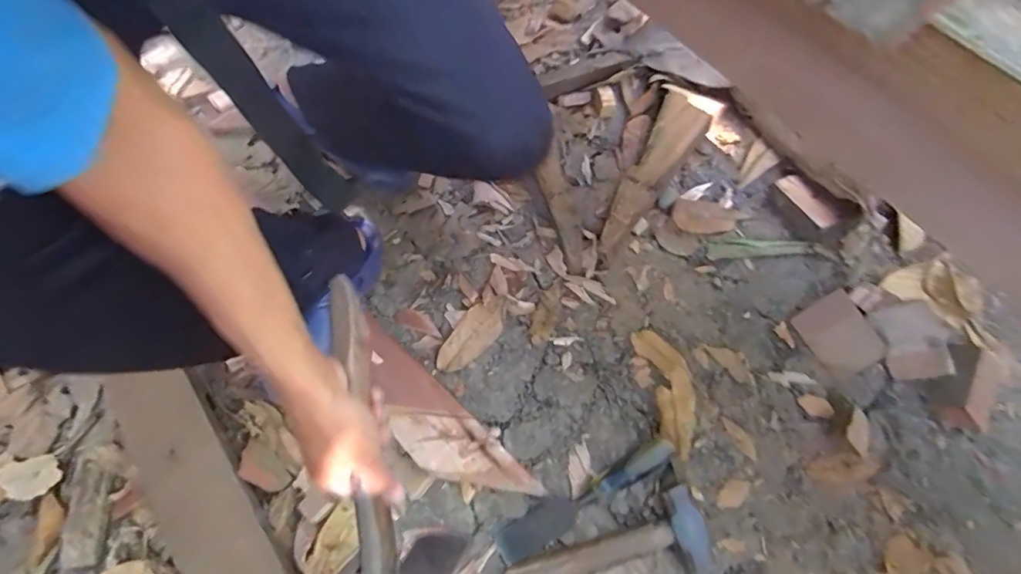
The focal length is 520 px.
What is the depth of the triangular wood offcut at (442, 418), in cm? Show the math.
Edges: (367, 321), (545, 493)
Real span ≈ 31.7 cm
Span in pixels = √((545 − 367)² + (493 − 321)²) = 248 px
Depth = focal length × real span / span in pixels = 520 × 31.7 / 248 = 66.5 cm
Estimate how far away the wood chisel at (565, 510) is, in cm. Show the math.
Edges: (500, 554), (670, 442)
Real span ≈ 24.4 cm
Span in pixels = √((670 − 500)² + (554 − 442)²) = 204 px
Depth = focal length × real span / span in pixels = 520 × 24.4 / 204 = 62.2 cm
